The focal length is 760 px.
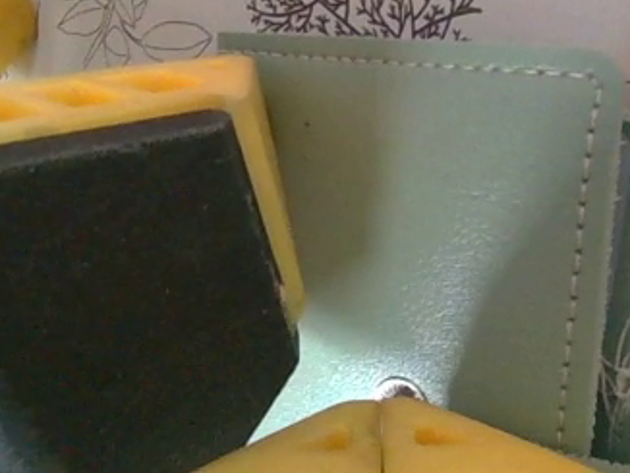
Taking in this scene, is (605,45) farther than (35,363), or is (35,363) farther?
(605,45)

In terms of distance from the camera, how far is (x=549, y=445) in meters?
0.098

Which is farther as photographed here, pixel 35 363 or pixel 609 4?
pixel 609 4

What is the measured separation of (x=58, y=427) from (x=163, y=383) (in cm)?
1.2

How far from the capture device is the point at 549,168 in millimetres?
91

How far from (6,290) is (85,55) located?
0.373ft

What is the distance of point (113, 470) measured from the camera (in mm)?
83

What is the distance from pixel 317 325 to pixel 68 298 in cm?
5.2

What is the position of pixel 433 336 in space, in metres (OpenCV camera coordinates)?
(0.016, 0.014, 0.105)

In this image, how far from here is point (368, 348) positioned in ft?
0.371

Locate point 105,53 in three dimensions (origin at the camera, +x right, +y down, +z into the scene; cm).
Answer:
(-4.6, -4.0, 16.4)

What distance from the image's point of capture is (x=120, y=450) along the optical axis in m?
0.083

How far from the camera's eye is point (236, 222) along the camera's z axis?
84mm

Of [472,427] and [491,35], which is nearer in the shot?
[472,427]

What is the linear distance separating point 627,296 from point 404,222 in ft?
0.101

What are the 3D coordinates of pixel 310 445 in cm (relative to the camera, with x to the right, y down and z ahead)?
(0.0, 2.1, 8.2)

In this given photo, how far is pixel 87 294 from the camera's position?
0.073 meters

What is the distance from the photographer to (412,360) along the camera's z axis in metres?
0.108

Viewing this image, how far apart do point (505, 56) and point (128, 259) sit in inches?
2.04

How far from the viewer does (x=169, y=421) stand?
8.7cm

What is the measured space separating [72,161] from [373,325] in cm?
5.7
